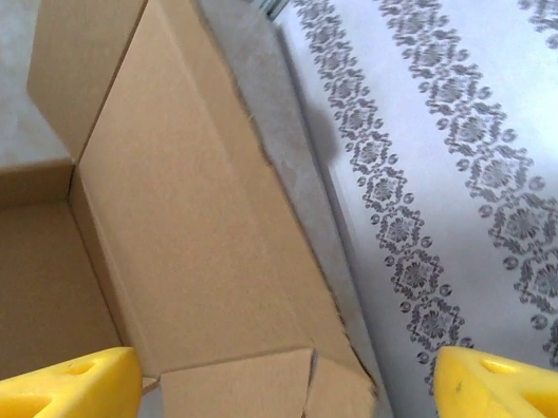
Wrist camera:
**I need to know which is nearer the camera, point (318,69) or point (253,412).**
point (253,412)

**I need to know which is nearer the camera, point (111,11) or point (365,277).**
point (111,11)

**I need to know which is nearer the camera, point (364,283) or point (71,50).**
point (71,50)

**Give me the range from the camera to point (308,78).**
0.693 m

**I want to know how far point (71,50) is from point (365,277).**
0.427 m

